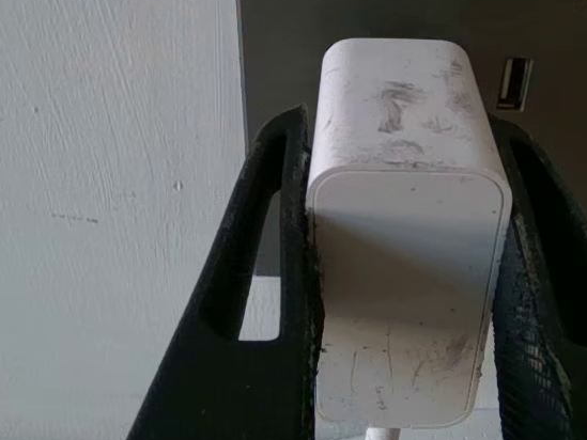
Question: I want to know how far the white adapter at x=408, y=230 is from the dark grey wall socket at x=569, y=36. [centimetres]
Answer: 7.0

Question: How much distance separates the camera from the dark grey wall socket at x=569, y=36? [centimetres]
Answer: 14.3

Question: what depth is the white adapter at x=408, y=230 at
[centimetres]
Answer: 10.4

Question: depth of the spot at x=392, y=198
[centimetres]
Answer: 10.1

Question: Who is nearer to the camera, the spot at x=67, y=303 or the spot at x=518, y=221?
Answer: spot at x=518, y=221

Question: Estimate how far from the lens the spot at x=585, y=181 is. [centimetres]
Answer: 16.5

